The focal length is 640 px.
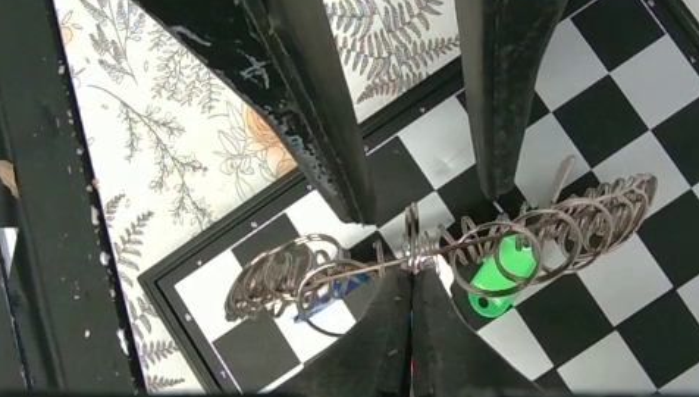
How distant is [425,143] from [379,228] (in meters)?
0.050

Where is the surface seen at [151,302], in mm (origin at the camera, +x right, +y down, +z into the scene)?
(-103, 55, 347)

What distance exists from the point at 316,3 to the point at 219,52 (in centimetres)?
3.4

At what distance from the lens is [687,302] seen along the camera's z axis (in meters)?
0.298

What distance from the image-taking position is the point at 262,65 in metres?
0.098

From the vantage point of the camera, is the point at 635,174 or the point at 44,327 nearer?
the point at 635,174

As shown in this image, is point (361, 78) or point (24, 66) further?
point (24, 66)

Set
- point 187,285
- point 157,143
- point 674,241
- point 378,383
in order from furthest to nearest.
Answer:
point 157,143 > point 187,285 > point 674,241 > point 378,383

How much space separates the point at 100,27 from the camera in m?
0.386

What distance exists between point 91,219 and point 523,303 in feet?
0.808

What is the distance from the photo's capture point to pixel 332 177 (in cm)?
12.2

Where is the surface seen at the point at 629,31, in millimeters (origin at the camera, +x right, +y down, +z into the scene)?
(143, -85, 311)

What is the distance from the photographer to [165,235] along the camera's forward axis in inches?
14.59

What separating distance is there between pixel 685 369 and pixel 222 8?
29.8cm

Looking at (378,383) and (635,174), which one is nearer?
(378,383)

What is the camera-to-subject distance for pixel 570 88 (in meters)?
0.315

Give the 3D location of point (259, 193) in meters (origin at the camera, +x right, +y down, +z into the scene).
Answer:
(-0.047, -0.003, 0.344)

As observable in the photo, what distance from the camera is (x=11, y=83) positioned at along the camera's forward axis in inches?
15.47

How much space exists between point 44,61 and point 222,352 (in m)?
0.202

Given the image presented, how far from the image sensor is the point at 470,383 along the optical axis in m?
0.080

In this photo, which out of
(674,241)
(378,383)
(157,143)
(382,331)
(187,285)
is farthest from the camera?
(157,143)

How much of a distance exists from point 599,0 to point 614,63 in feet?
0.111

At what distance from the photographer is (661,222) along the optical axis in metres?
0.302
